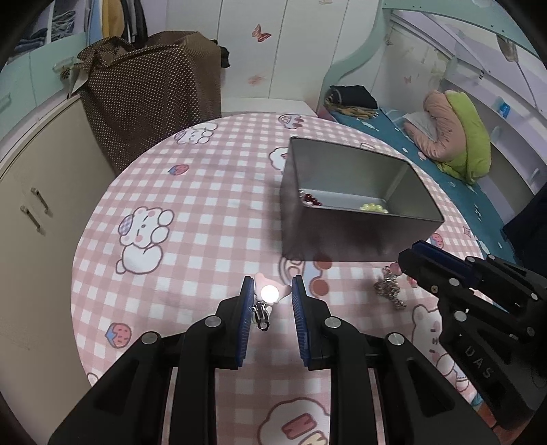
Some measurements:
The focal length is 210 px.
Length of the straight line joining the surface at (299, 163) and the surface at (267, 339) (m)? 0.169 m or so.
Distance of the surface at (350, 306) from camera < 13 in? Yep.
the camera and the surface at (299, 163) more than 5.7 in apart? Yep.
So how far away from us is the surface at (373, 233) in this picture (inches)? I'd estimate 6.2 in.
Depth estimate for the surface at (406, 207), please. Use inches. Around 8.2 in.
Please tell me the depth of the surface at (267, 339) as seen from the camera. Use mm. About 142 mm from the camera.
